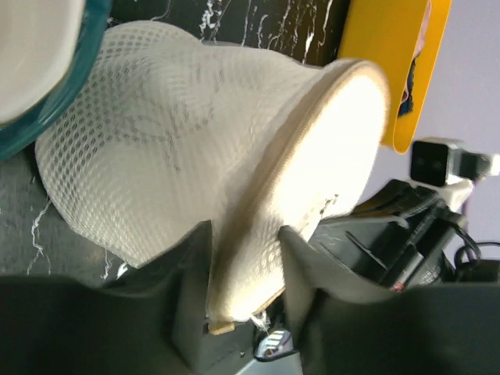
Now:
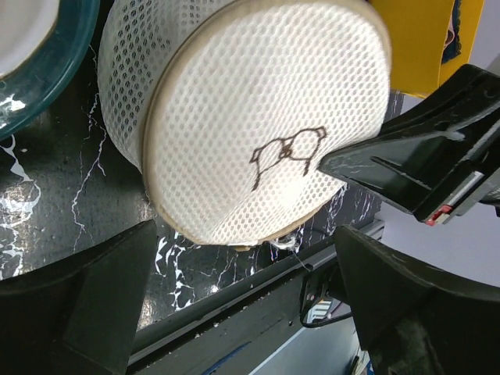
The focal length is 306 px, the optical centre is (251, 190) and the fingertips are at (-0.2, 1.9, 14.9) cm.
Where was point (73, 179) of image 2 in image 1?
[38, 200]
